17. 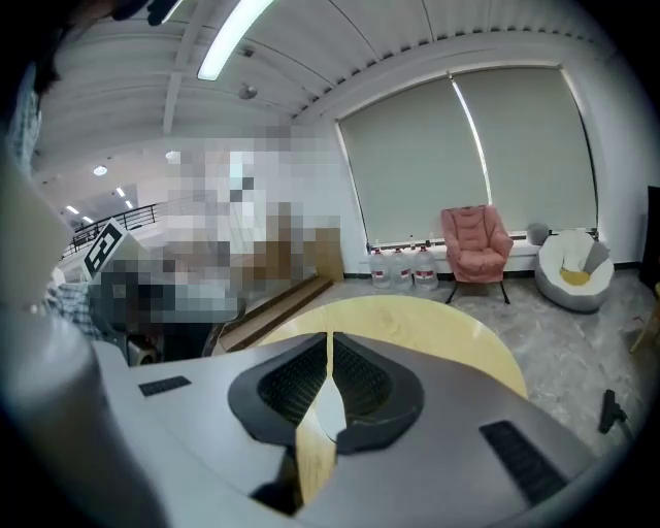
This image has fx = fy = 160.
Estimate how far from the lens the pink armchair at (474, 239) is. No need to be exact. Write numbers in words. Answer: one hundred twenty-six centimetres
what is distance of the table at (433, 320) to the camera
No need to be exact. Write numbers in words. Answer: thirty-three centimetres
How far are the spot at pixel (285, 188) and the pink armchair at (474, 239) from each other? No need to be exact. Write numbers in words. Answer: three hundred seven centimetres
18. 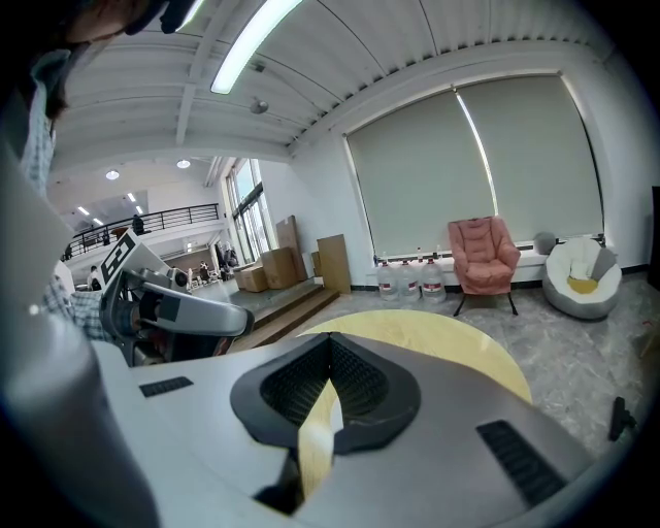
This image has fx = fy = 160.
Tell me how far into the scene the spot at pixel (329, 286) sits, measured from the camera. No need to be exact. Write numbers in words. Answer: two hundred seventy-five centimetres
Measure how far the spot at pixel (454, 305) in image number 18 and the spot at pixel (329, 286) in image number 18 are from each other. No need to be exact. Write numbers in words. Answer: one hundred ninety-two centimetres
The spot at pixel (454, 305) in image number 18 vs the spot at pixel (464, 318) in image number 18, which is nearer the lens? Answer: the spot at pixel (464, 318) in image number 18
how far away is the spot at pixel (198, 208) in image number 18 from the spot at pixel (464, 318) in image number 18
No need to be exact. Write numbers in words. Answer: nine hundred seventeen centimetres
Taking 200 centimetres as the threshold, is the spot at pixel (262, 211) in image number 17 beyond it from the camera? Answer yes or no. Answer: yes
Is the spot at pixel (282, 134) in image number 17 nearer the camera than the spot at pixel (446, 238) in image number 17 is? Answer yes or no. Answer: no
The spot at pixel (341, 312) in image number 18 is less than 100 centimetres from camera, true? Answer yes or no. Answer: no
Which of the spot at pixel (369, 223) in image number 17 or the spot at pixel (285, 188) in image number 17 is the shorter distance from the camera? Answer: the spot at pixel (369, 223) in image number 17
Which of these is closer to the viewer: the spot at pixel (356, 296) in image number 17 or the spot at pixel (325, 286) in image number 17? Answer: the spot at pixel (356, 296) in image number 17
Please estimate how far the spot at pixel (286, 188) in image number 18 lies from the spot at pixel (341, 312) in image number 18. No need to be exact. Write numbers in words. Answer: two hundred sixty-three centimetres
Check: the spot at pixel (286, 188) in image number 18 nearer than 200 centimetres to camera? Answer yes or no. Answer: no
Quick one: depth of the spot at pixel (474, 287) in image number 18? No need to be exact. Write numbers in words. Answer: one hundred six centimetres
